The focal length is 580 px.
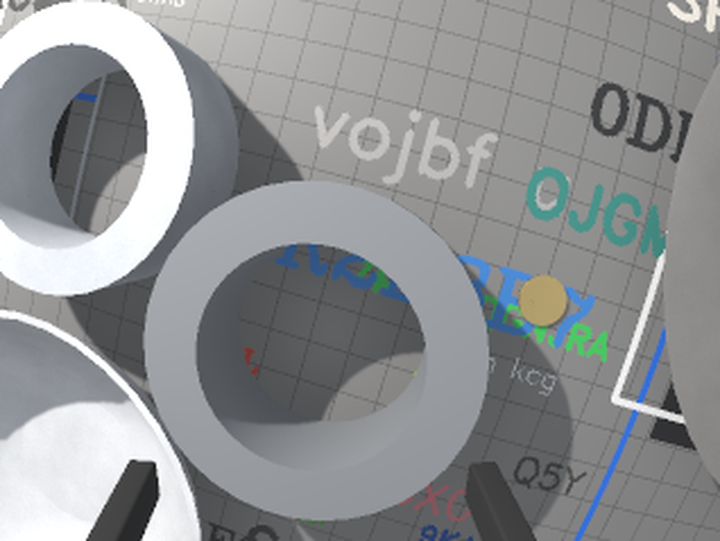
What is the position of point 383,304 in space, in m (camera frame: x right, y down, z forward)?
(0.009, 0.013, 0.227)

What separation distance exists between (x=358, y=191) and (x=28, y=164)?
0.150 meters

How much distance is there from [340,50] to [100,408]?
0.615ft

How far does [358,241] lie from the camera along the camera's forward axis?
0.177m

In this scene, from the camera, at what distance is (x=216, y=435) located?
189mm

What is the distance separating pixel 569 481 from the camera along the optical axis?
22.6 centimetres

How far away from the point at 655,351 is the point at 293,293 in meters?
0.151

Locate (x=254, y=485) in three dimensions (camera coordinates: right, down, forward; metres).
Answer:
(-0.036, 0.074, 0.189)

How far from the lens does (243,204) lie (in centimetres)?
17.9

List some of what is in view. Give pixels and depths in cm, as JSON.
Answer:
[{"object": "coin", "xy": [542, 299], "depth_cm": 21.8}, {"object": "bowl", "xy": [39, 469], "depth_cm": 24.9}]

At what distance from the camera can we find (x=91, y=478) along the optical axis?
246 mm

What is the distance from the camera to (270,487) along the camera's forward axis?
18.8cm

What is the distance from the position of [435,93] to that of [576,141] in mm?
58

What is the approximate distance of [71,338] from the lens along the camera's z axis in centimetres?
18.8

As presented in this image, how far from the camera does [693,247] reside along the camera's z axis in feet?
0.653
